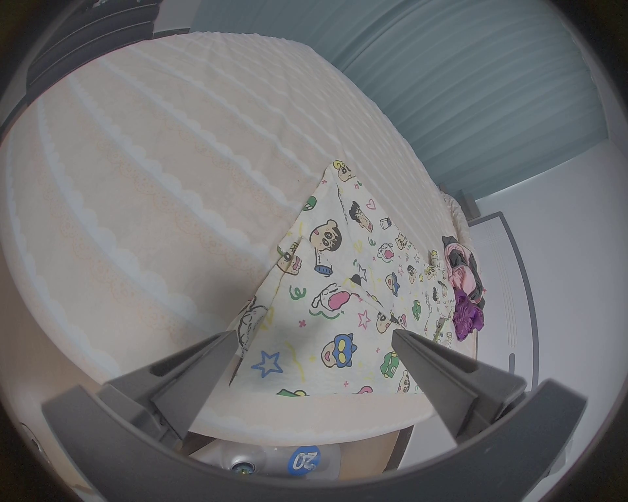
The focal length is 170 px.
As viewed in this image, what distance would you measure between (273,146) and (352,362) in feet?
0.997

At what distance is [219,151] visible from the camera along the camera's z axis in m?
0.165

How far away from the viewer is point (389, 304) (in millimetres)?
265

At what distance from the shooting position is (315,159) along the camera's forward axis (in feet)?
0.866

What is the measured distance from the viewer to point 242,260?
0.151m

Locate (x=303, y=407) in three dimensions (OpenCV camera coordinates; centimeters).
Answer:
(-1.0, 15.8, 13.4)

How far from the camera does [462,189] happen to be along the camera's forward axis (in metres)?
1.346

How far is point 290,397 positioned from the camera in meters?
0.131

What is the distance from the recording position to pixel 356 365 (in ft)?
0.587

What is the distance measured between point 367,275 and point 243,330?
19.6cm

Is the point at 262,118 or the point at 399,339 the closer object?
the point at 399,339

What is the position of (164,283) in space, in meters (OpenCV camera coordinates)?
(-0.115, 0.025, 0.105)

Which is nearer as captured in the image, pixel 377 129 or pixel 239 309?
pixel 239 309

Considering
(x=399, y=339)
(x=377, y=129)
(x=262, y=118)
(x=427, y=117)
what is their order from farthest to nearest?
1. (x=427, y=117)
2. (x=377, y=129)
3. (x=262, y=118)
4. (x=399, y=339)

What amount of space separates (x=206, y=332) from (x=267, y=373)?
5.9cm

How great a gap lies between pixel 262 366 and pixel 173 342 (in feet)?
0.238

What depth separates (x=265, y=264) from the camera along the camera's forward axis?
16.2cm

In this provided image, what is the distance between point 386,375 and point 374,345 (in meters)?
0.067

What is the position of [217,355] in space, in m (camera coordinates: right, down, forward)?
(-0.047, 0.052, 0.070)

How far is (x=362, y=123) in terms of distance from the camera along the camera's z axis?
49.1 centimetres

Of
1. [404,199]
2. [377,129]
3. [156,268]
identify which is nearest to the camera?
[156,268]

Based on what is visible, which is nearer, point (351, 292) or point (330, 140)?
point (351, 292)

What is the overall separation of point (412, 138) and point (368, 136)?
107.1cm
